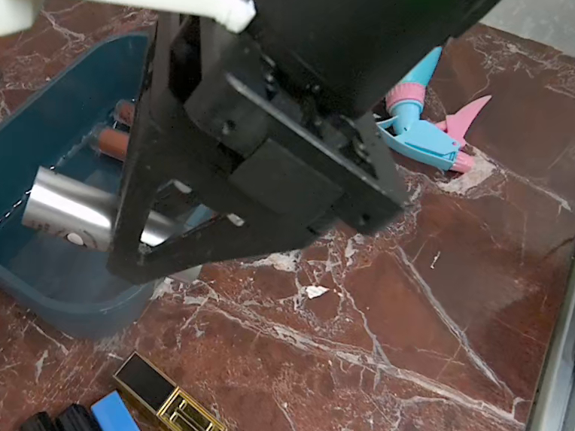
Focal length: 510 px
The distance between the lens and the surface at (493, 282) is 0.441 meters.
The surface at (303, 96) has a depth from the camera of 0.141 meters.
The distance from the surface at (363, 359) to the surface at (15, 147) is 0.296 meters.
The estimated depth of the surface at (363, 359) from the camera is 0.377 meters.
